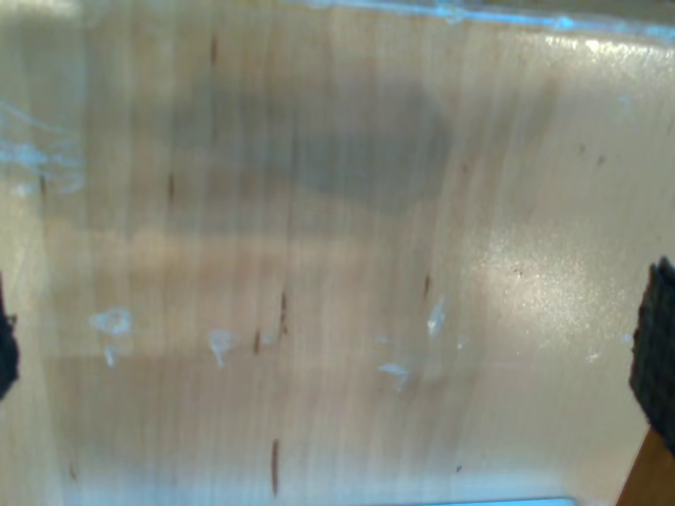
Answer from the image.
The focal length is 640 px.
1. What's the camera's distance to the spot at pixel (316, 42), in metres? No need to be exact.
0.10 m
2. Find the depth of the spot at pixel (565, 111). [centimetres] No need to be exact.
12 cm
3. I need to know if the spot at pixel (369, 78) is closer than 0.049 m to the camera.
nope
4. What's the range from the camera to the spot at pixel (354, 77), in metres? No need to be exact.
0.11 m
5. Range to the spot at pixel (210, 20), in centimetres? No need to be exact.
10 cm
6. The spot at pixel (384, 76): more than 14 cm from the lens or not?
nope
